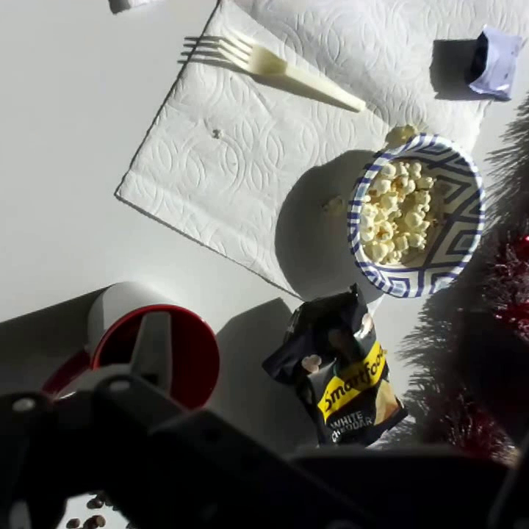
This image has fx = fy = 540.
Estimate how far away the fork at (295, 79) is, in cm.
49.2
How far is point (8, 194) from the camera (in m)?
0.412
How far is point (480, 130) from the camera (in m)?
0.537
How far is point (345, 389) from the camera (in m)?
0.488
